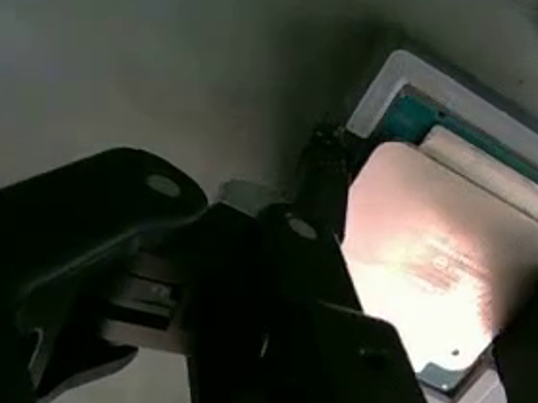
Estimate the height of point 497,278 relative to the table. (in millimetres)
20
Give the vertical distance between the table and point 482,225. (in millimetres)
20
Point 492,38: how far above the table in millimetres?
0
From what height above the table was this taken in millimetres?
141
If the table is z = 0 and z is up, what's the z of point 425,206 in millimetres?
20
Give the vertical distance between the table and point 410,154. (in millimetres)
18
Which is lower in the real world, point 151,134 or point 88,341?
point 151,134
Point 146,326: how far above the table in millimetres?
60
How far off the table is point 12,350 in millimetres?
87
